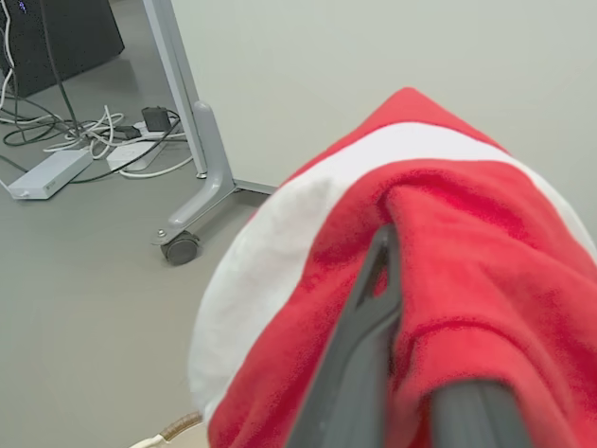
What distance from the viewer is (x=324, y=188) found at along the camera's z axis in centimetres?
10.6

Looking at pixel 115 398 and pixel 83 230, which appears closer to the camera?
pixel 115 398

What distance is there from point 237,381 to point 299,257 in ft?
0.10

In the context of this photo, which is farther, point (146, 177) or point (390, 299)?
point (146, 177)

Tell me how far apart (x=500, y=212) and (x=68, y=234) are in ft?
3.66

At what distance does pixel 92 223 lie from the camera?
110.4 centimetres

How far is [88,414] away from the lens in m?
0.70

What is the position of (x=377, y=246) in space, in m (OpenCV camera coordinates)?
(0.015, 0.004, 0.087)

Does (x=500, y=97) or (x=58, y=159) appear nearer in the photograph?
(x=500, y=97)

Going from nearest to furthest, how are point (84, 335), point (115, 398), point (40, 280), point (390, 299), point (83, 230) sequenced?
1. point (390, 299)
2. point (115, 398)
3. point (84, 335)
4. point (40, 280)
5. point (83, 230)

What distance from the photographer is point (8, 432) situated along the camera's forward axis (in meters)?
0.71

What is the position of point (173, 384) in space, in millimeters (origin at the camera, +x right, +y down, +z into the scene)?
(-172, 226, 713)

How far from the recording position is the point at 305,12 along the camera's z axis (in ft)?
2.25

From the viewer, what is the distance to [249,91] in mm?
836

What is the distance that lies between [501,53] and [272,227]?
55.9cm

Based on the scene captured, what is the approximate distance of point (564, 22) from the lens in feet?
1.61

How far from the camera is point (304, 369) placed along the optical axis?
104 millimetres

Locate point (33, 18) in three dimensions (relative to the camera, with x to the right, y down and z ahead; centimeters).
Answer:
(-89.9, -71.1, 179.7)

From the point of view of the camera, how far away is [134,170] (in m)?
1.27

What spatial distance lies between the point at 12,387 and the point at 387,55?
726mm

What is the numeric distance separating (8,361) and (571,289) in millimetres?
905

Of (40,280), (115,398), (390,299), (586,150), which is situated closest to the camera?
(390,299)

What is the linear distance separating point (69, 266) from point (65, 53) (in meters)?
1.34
